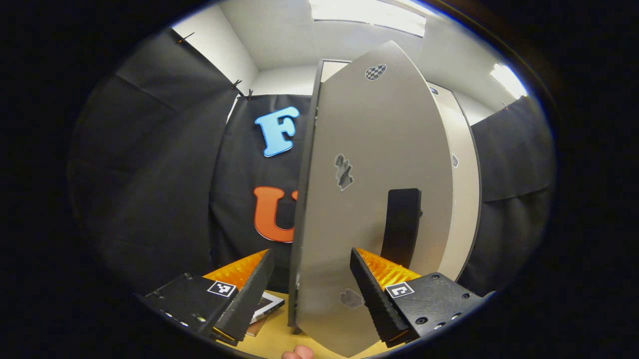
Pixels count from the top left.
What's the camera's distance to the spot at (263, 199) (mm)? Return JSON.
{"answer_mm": 714}
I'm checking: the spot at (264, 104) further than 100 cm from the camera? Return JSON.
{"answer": false}
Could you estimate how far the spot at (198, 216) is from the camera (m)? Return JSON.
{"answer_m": 0.587}
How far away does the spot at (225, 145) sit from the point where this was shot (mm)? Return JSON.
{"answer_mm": 729}
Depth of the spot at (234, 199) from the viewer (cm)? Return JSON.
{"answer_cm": 70.3}
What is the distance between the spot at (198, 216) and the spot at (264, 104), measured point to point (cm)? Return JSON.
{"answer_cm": 76.3}
